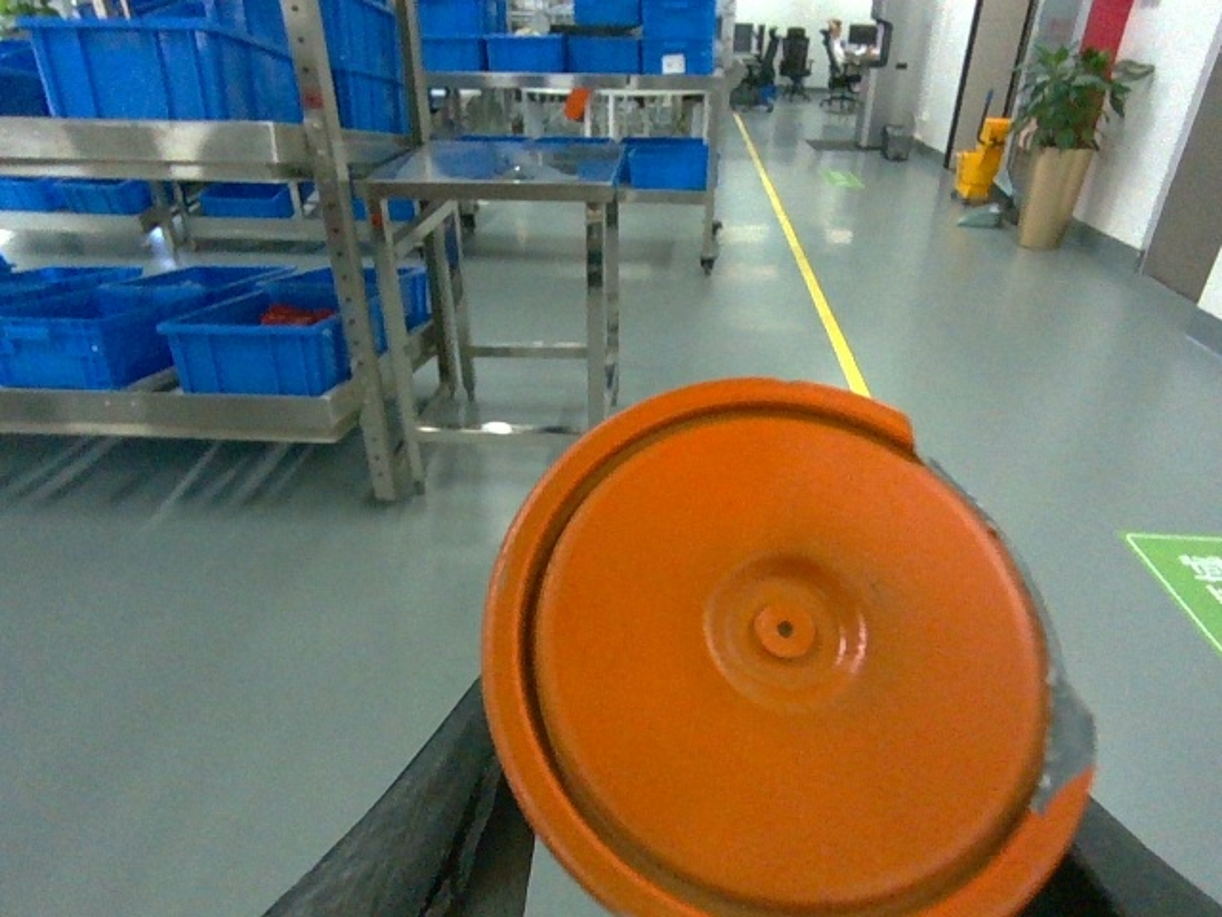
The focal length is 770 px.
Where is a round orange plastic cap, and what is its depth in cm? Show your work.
Location: (766, 658)
Opposite edges: (485, 648), (1045, 648)
Apparent span = 1045 - 485 = 560 px
True span ≈ 4.8 cm
Distance from the camera = focal length × true span / apparent span = 770 × 4.8 / 560 = 6.6 cm
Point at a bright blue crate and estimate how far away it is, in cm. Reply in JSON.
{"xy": [226, 354], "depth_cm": 164.7}
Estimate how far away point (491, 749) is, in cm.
6.9
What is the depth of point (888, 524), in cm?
6.6
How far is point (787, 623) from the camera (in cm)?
6.6
